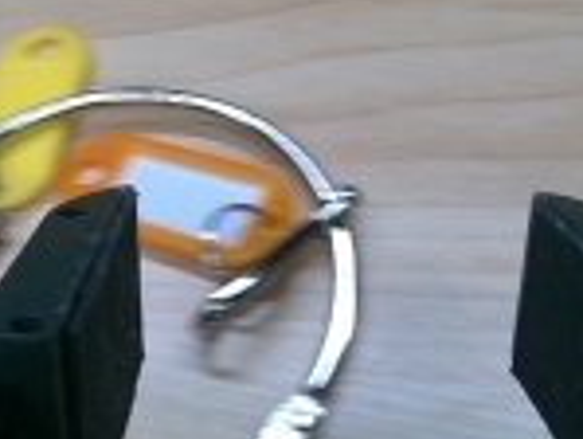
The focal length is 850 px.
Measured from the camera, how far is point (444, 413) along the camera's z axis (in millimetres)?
138

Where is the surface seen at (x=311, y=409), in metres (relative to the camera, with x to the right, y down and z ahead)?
(0.003, 0.030, 0.136)

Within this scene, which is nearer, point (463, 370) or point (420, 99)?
point (463, 370)

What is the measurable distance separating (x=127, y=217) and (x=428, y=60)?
97mm

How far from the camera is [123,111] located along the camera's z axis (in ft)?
0.577

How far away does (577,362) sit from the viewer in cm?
9.0

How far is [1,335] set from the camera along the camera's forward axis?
7.1 cm

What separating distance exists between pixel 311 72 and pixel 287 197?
35 mm

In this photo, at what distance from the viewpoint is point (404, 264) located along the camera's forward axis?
0.153 metres

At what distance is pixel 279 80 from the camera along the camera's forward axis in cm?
17.7

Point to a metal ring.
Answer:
(322,327)

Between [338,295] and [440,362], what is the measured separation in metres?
0.020

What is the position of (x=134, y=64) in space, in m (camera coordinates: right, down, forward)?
(-0.034, -0.033, 0.183)

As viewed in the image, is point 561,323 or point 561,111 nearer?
point 561,323

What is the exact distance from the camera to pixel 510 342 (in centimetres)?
14.4

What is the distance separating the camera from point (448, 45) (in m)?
0.180
